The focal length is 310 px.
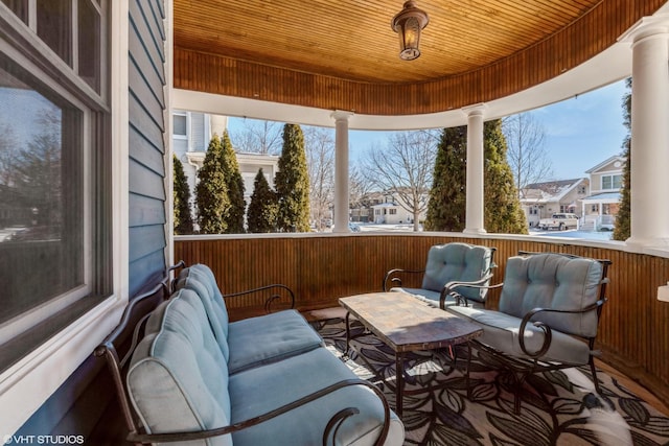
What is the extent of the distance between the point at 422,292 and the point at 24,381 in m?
3.39

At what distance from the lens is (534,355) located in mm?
2115

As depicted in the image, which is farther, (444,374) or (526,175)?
(526,175)

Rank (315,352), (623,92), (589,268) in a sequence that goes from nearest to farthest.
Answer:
(315,352) < (589,268) < (623,92)

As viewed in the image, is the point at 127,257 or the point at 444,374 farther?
the point at 444,374

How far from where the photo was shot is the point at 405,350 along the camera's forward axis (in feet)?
6.35

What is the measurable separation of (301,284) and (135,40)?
11.5 ft

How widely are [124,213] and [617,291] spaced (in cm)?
382

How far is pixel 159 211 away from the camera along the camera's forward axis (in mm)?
2119

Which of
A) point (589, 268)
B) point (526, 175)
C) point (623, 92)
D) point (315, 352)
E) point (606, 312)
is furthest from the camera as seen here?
point (526, 175)

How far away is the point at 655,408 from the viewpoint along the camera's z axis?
2.11m

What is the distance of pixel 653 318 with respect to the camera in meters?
2.45

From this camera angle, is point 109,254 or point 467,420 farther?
point 467,420

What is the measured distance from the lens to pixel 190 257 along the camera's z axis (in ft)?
13.1

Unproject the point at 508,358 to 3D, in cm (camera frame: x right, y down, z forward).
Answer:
(130, 102, 234)

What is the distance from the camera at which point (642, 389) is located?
235 centimetres

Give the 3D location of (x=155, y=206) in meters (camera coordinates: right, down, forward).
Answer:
(-1.15, -0.11, 2.00)

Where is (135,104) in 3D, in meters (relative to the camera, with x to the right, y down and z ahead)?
(-0.98, -0.58, 1.54)

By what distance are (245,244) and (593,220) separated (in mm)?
4538

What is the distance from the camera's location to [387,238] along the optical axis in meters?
4.91

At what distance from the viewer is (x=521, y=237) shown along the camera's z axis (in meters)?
3.91

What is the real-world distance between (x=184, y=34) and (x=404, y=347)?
12.9 feet

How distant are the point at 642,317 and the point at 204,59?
522 centimetres
